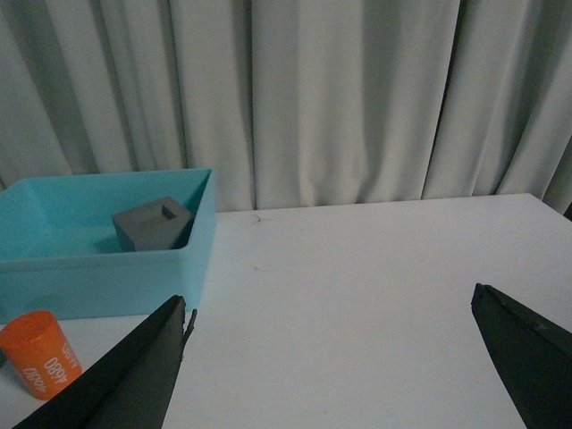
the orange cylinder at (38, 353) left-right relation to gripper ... Left.
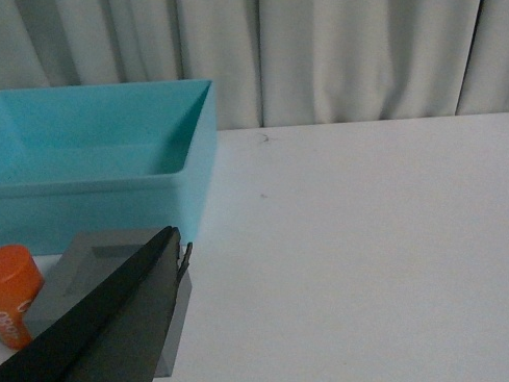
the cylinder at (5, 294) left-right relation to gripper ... Left.
